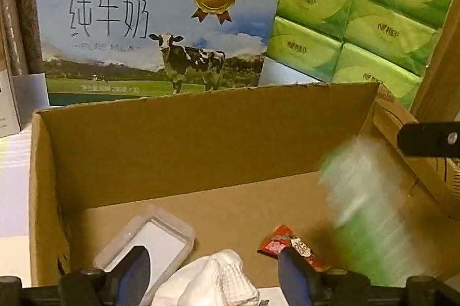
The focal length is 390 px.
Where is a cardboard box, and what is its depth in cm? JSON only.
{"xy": [230, 162], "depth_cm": 38.6}
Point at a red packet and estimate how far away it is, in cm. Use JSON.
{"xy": [279, 234], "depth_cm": 37.7}
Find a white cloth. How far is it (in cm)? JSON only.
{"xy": [207, 300], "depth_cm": 23.5}
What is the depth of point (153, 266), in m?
0.34
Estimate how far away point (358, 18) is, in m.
0.50
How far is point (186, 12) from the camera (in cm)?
40.2
